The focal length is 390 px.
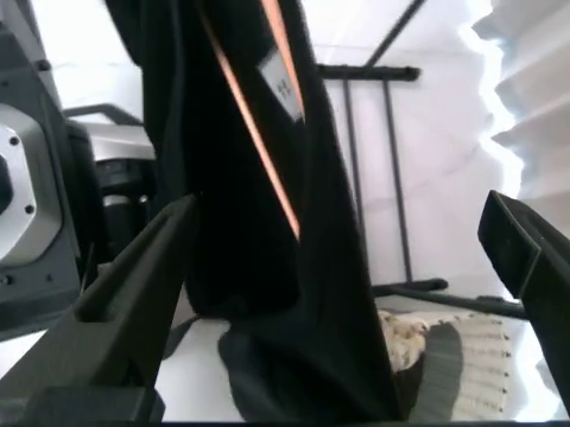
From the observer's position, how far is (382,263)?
3.949ft

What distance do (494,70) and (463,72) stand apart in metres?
0.114

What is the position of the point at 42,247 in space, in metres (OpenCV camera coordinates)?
(-0.218, 0.031, 0.358)

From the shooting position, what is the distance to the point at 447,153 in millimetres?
1259

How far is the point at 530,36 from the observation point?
45.34 inches

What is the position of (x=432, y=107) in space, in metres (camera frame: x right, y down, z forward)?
(0.505, -0.362, 1.266)

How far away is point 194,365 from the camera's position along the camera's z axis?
3.546ft

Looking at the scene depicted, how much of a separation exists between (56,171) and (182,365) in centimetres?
85.5

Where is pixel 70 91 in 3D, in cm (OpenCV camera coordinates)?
(-58.9, -33.6, 108.9)

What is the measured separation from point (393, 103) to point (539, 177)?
52.4 centimetres

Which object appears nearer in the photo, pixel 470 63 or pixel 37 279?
pixel 37 279

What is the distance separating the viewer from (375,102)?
48.92 inches

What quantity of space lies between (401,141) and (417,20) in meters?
0.431

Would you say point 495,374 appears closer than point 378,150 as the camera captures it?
Yes

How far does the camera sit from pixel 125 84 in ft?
3.660

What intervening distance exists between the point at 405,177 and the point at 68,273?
1.075 m

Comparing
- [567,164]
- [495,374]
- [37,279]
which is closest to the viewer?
[37,279]

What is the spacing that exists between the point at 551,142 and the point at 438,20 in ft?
1.844

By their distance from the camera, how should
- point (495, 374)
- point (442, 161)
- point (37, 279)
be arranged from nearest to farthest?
point (37, 279) < point (495, 374) < point (442, 161)

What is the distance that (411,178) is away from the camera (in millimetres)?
1240

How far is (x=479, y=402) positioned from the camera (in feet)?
2.639

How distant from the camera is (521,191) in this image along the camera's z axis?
1213mm

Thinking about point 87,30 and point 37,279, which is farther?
point 87,30
